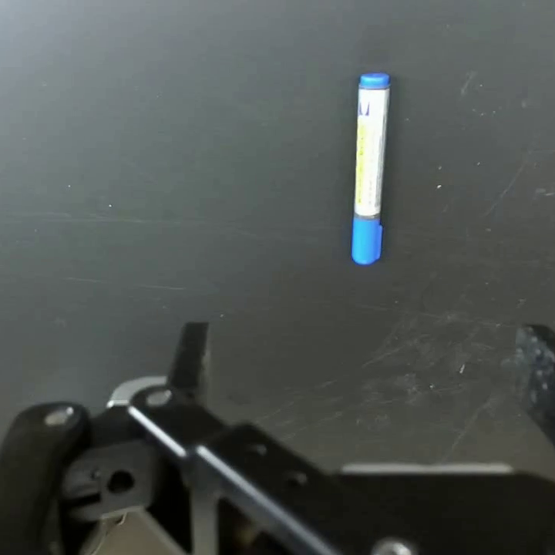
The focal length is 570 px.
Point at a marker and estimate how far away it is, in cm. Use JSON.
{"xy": [375, 82], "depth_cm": 33.8}
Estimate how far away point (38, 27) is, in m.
0.368
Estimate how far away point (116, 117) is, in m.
0.391
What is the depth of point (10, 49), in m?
0.379
